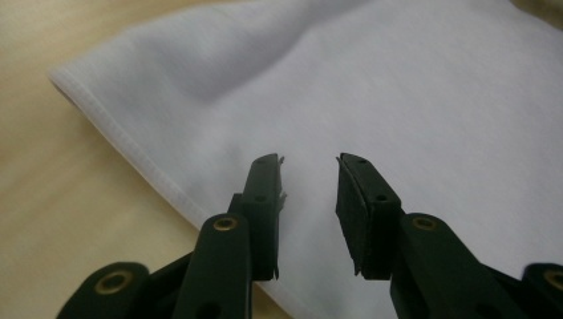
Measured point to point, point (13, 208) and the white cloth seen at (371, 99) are 19.2 cm apart.
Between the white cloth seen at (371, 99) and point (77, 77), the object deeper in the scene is the white cloth seen at (371, 99).
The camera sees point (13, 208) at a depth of 11.1 cm.
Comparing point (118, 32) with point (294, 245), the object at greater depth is point (118, 32).
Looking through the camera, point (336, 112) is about 17.8 cm away.
